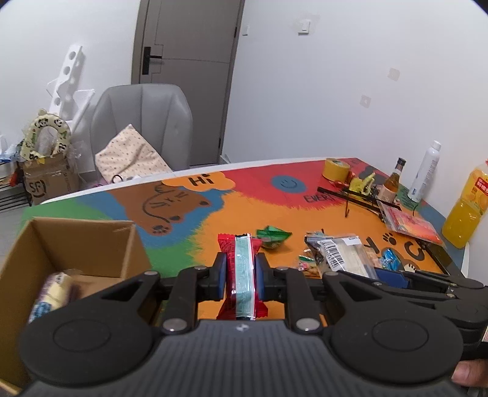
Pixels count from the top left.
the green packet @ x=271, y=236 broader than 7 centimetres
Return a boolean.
false
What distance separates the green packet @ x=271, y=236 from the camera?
34.5 centimetres
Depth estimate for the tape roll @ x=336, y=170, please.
61.9 centimetres
